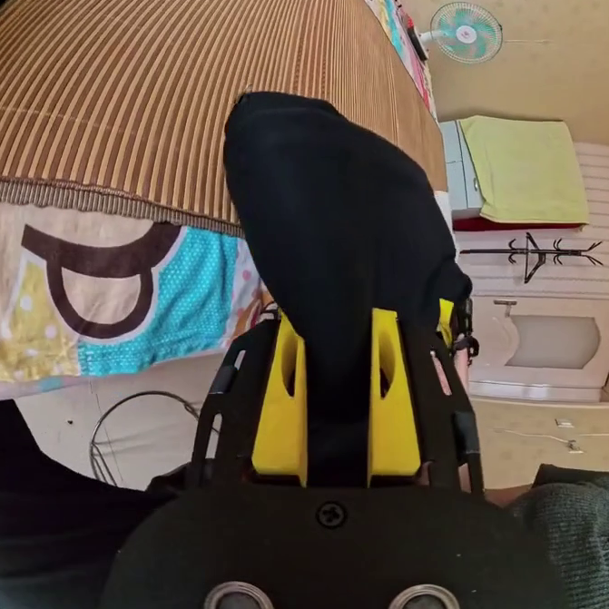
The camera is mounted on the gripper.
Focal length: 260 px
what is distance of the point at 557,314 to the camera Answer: 1.81m.
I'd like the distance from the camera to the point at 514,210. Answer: 1.79m.
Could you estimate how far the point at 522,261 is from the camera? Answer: 2.05m.
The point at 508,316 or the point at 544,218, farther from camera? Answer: The point at 508,316.
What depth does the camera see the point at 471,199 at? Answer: 1.95m.
